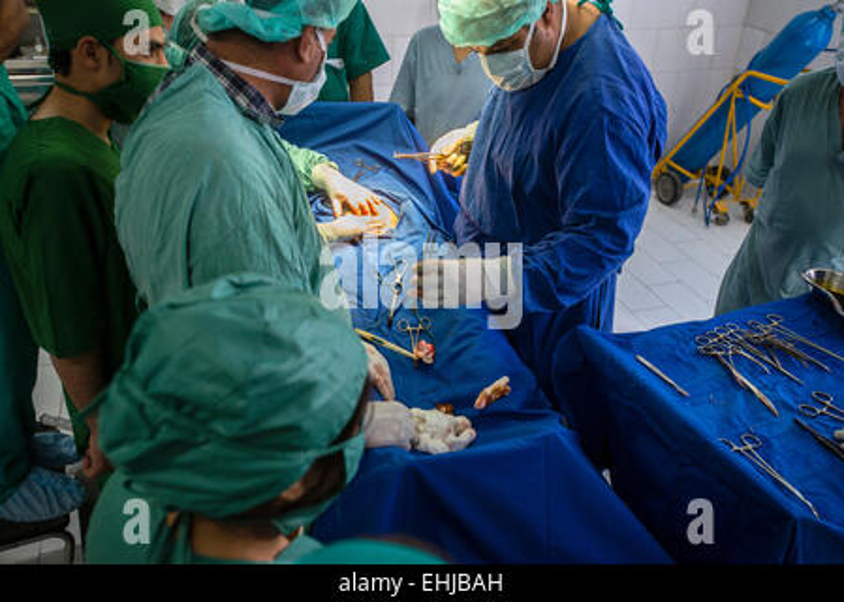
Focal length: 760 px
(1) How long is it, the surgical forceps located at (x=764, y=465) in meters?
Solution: 0.20
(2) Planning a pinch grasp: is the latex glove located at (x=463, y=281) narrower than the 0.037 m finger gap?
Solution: No
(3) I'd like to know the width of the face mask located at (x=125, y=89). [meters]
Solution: 0.14
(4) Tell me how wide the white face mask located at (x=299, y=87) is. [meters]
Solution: 0.16
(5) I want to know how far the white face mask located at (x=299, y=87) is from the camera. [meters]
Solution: 1.20
